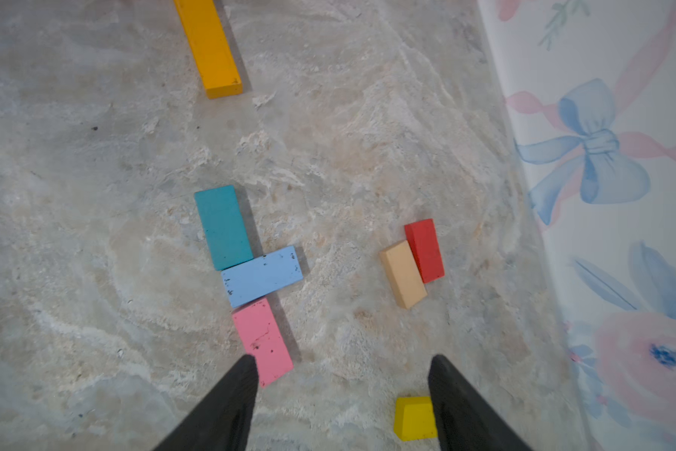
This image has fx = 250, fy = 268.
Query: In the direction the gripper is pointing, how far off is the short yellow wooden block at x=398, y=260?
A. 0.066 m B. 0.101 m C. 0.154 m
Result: C
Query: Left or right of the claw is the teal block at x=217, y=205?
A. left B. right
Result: A
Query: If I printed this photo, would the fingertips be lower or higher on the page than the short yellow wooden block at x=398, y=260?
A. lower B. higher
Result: A
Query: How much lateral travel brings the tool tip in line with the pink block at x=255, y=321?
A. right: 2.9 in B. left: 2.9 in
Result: B
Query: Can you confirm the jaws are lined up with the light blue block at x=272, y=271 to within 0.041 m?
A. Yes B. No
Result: B
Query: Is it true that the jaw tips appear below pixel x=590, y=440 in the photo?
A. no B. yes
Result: A
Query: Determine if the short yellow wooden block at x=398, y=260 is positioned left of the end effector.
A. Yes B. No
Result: B
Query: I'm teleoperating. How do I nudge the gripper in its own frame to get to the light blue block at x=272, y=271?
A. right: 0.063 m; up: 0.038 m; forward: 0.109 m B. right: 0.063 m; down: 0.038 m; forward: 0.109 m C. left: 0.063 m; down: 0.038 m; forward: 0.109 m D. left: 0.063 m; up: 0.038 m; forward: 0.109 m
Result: C
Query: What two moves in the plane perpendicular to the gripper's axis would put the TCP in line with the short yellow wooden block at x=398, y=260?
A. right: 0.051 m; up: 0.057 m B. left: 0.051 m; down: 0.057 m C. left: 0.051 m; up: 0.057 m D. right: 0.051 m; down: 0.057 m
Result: D
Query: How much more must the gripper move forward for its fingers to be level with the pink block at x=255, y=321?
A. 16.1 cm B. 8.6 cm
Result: B
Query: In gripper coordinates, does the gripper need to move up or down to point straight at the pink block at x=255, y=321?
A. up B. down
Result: B
